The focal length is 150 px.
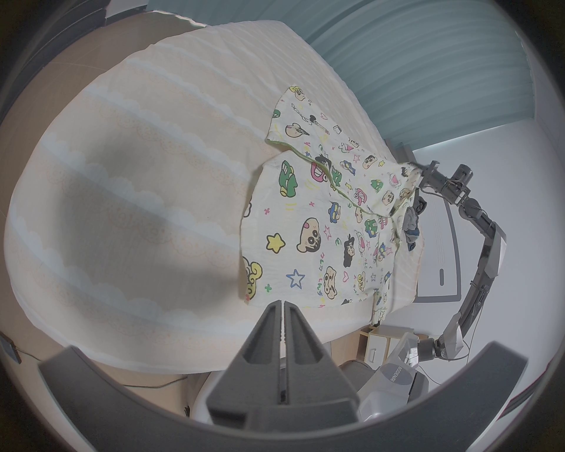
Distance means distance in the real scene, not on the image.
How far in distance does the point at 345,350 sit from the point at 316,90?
1.555m

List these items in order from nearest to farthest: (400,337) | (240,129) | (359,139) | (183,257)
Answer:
(183,257) < (240,129) < (359,139) < (400,337)

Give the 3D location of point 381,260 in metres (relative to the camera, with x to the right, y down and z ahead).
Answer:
(0.283, 0.098, 0.380)

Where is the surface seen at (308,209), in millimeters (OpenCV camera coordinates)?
(35, -22, 200)

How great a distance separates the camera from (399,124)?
124.2 centimetres

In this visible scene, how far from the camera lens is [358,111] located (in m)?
0.763

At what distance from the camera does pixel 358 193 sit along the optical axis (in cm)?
35.2

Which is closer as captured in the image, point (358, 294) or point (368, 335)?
point (358, 294)

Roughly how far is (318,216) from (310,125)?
0.671 ft

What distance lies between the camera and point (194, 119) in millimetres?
133

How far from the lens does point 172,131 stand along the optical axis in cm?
11.6

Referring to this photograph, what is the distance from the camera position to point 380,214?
0.404 m

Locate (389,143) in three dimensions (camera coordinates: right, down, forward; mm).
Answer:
(1384, -1067, 1558)

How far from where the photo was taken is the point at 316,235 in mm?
201

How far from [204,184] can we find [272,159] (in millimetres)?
87

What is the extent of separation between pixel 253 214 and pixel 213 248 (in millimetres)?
52

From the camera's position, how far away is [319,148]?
246 mm

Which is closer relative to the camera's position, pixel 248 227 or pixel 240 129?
pixel 248 227

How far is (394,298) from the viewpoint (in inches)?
20.38

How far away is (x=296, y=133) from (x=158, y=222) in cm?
22.7

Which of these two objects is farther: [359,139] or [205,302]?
[359,139]

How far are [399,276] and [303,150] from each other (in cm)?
74.9

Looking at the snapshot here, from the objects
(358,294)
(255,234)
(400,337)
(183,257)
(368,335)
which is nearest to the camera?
(183,257)
